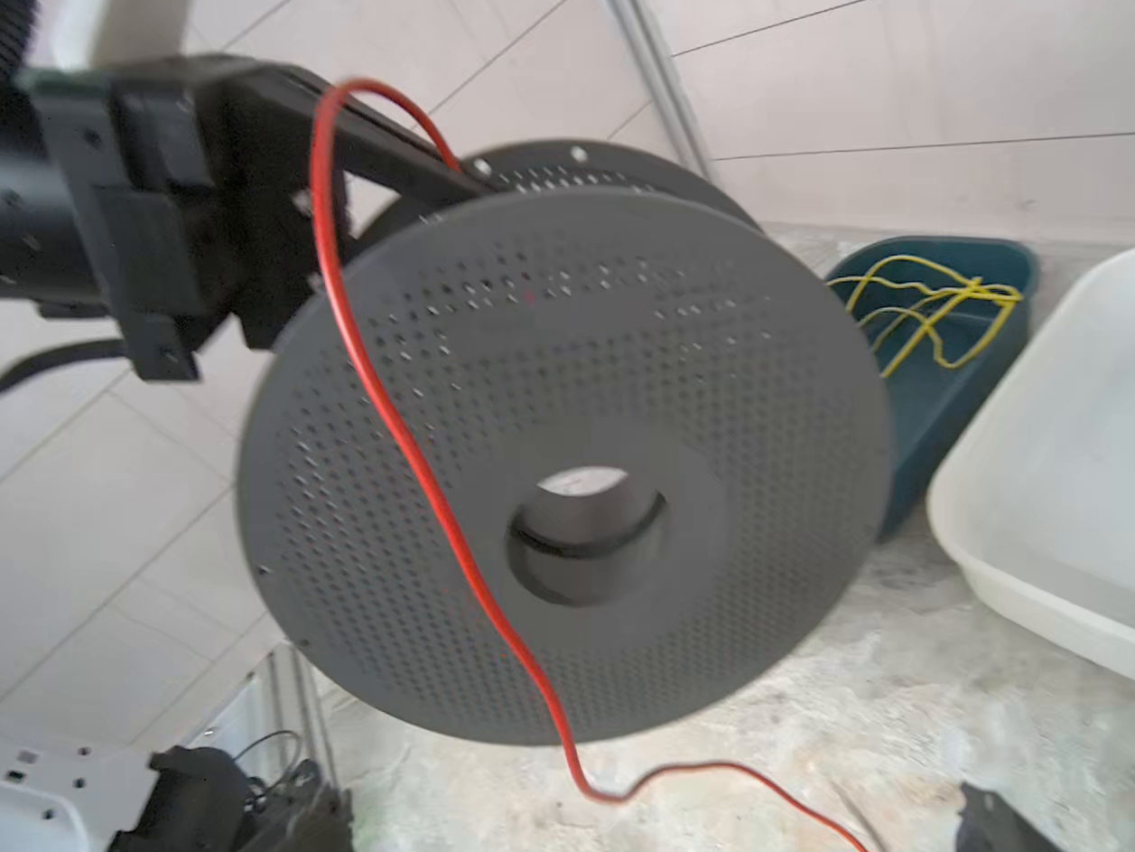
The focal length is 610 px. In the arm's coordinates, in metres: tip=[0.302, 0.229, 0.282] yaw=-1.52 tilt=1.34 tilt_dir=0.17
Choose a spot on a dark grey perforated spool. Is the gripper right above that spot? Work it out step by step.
Dark grey perforated spool: at (658, 367)
Going straight down, the gripper lands: below the image
Gap right in the image ≈ 0.010 m
Gap up in the image ≈ 0.102 m
Image right, in the arm's axes = (cos(yaw), sin(yaw)) = (cos(-1.52), sin(-1.52)) = (0.051, -0.999)
Image up, in the arm's axes = (-sin(yaw), cos(yaw)) = (0.999, 0.051)
Move = gap right × image right + gap up × image up = 0.010 × (0.051, -0.999) + 0.102 × (0.999, 0.051) = (0.102, -0.005) m
Target = tip + move = (0.302, 0.229) + (0.102, -0.005) = (0.404, 0.224) m
Length of the move = √(0.102² + (-0.005)²) = 0.102 m
Lined up (within 0.02 m)? 0.102 ≥ 0.02, so no
